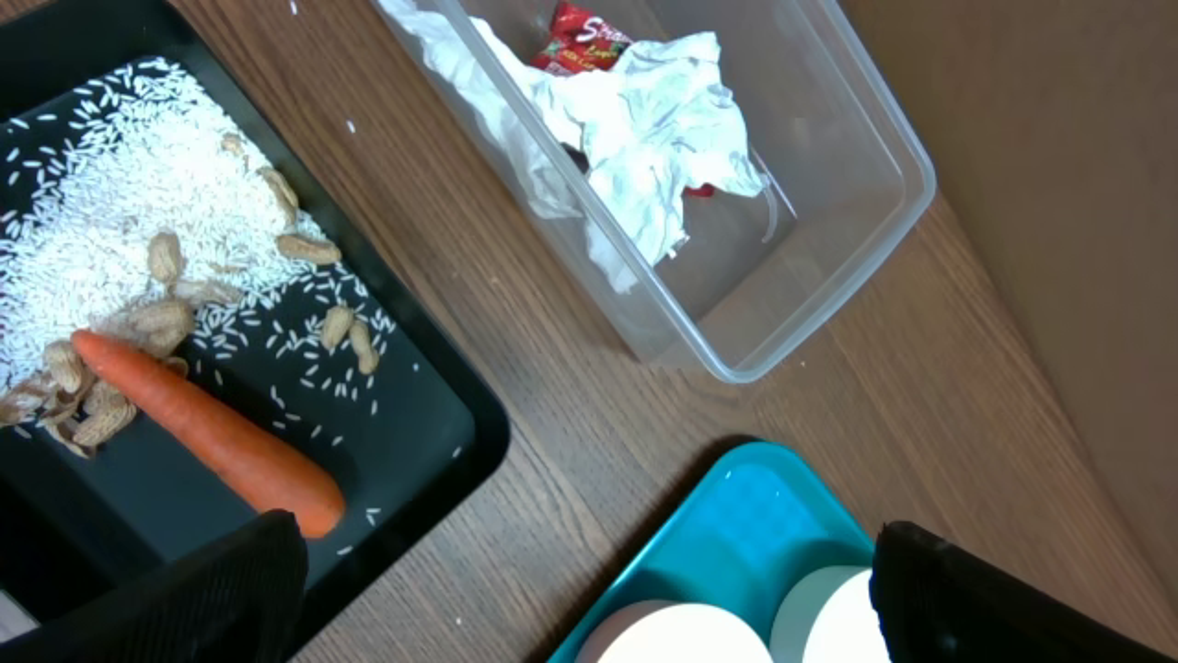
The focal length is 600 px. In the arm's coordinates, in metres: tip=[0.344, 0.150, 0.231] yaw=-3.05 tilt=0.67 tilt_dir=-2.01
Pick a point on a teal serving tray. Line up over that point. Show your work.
Teal serving tray: pixel (759, 527)
Going straight down, the gripper lands at: (420, 443)
Offset right in the image ~ 0.214 m
Offset up in the image ~ -0.058 m
Image right, in the arm's axes = (cos(yaw), sin(yaw)) = (cos(-3.05), sin(-3.05)) = (-0.996, -0.091)
Image up, in the arm's axes = (-sin(yaw), cos(yaw)) = (0.091, -0.996)
Move = offset right * image right + offset up * image up = 0.214 * (-0.996, -0.091) + (-0.058) * (0.091, -0.996) = (-0.218, 0.038) m
Target = tip + move = (0.344, 0.150) + (-0.218, 0.038) = (0.126, 0.188) m
Length of the move = sqrt((-0.218)**2 + 0.038**2) = 0.221 m
Lined up before the move (within 0.02 m)? 0.221 >= 0.02, so no
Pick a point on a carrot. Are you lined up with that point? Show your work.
Carrot: pixel (260, 466)
Going straight down, the gripper lands at: (420, 443)
Offset right in the image ~ -0.072 m
Offset up in the image ~ -0.007 m
Image right, in the arm's axes = (cos(yaw), sin(yaw)) = (cos(-3.05), sin(-3.05)) = (-0.996, -0.091)
Image up, in the arm's axes = (-sin(yaw), cos(yaw)) = (0.091, -0.996)
Move = offset right * image right + offset up * image up = -0.072 * (-0.996, -0.091) + (-0.007) * (0.091, -0.996) = (0.071, 0.014) m
Target = tip + move = (0.344, 0.150) + (0.071, 0.014) = (0.415, 0.164) m
Length of the move = sqrt(0.071**2 + 0.014**2) = 0.072 m
Lined up (within 0.02 m)? 0.072 >= 0.02, so no
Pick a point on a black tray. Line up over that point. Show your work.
Black tray: pixel (103, 516)
Going straight down, the gripper lands at: (420, 443)
Offset right in the image ~ -0.136 m
Offset up in the image ~ -0.031 m
Image right, in the arm's axes = (cos(yaw), sin(yaw)) = (cos(-3.05), sin(-3.05)) = (-0.996, -0.091)
Image up, in the arm's axes = (-sin(yaw), cos(yaw)) = (0.091, -0.996)
Move = offset right * image right + offset up * image up = -0.136 * (-0.996, -0.091) + (-0.031) * (0.091, -0.996) = (0.133, 0.043) m
Target = tip + move = (0.344, 0.150) + (0.133, 0.043) = (0.477, 0.193) m
Length of the move = sqrt(0.133**2 + 0.043**2) = 0.140 m
Lined up before the move (within 0.02 m)? 0.140 >= 0.02, so no
